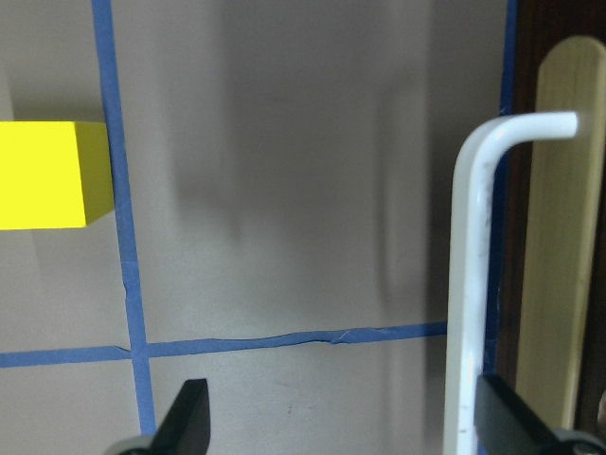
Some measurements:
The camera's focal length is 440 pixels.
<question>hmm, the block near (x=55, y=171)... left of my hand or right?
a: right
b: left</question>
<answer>b: left</answer>
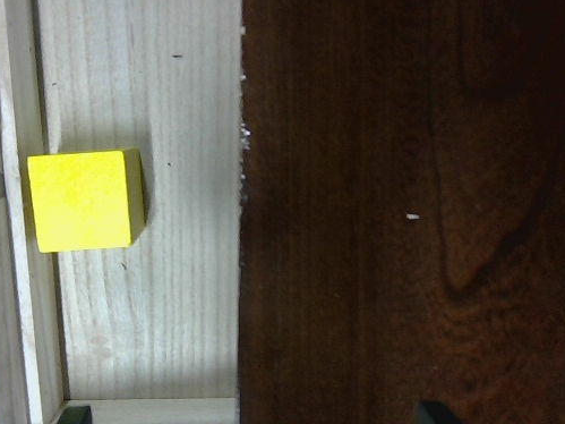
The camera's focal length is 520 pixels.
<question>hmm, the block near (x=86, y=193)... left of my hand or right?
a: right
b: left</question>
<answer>b: left</answer>
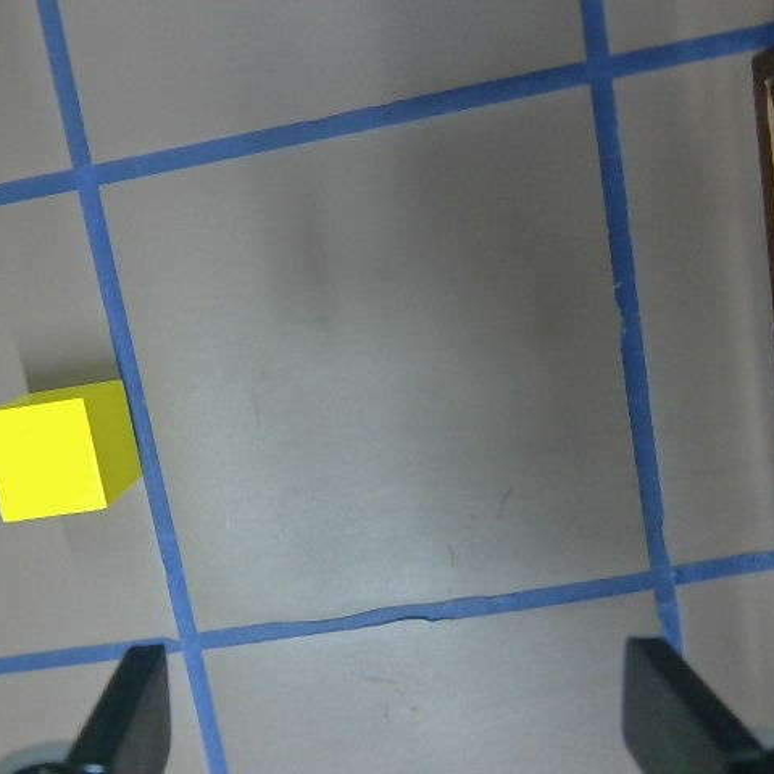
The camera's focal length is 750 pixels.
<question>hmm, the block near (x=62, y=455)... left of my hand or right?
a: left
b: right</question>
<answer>a: left</answer>
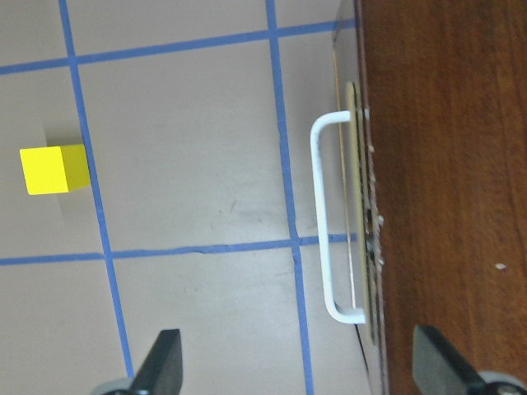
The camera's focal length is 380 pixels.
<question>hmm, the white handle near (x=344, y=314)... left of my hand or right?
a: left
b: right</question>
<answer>b: right</answer>
